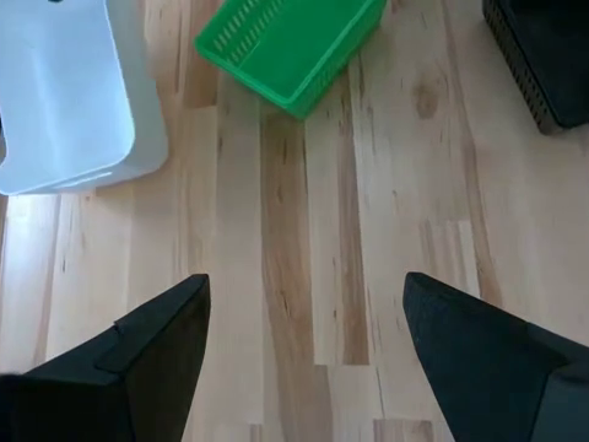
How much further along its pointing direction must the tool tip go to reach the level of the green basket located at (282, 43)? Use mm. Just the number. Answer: 337
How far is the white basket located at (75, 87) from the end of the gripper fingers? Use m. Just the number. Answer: 0.415
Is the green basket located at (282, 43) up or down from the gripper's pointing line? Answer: up
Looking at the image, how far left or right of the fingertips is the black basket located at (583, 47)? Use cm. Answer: right by 24.4
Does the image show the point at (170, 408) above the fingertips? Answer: no
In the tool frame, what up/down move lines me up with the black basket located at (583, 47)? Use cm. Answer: up by 8.2
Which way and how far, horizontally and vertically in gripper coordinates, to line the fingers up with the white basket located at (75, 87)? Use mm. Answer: left by 225; up by 49
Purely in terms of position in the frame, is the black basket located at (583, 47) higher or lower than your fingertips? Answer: higher
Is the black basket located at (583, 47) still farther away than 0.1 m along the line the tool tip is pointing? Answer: yes
